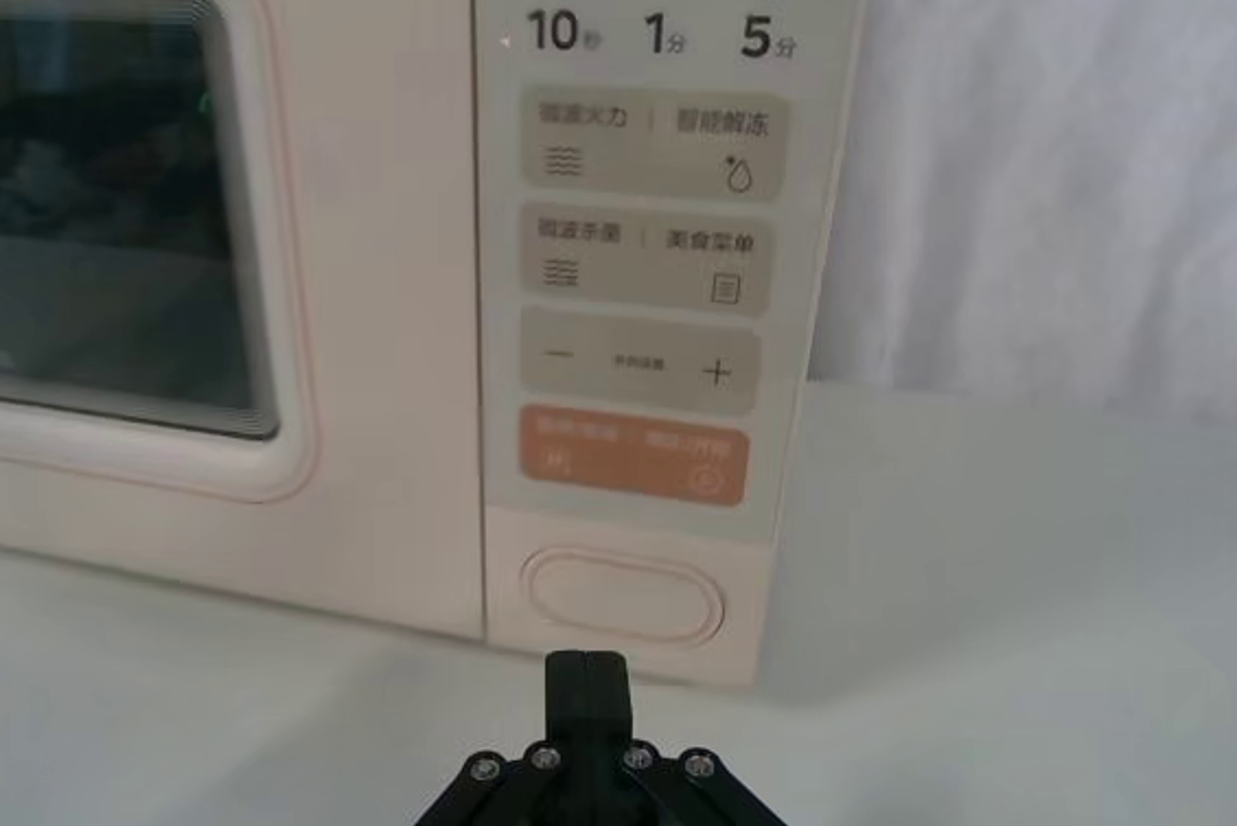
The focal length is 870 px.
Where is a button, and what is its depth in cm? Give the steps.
Pixel: (627, 592)
Opposite edges: (523, 578), (723, 614)
Size in pixels = sqrt((723 - 523)^2 + (614 - 578)^2) = 203 px
Real size ≈ 5.7 cm
Depth = focal length * real size / size in pixels = 870 * 5.7 / 203 = 24.4 cm
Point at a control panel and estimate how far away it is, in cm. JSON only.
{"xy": [646, 259], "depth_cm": 19.8}
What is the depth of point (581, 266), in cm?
20.3
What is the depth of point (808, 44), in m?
0.171
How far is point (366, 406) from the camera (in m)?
0.236
